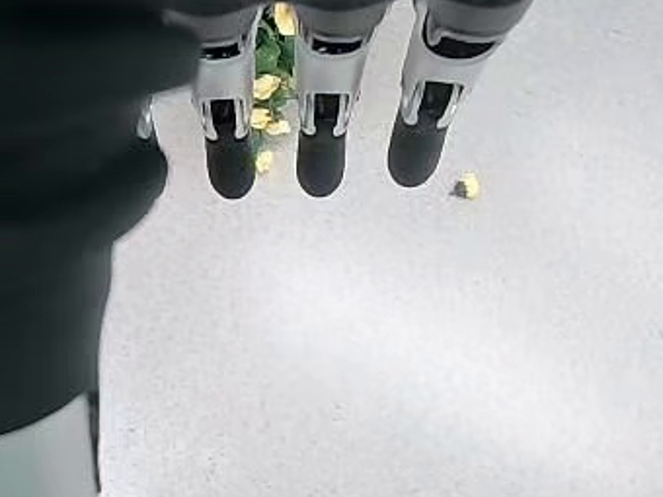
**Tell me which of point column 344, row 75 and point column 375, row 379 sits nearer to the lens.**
point column 344, row 75

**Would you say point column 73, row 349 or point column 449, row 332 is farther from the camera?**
point column 449, row 332

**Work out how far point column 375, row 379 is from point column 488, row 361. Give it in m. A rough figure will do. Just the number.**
0.12

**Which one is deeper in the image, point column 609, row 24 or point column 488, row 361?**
point column 609, row 24

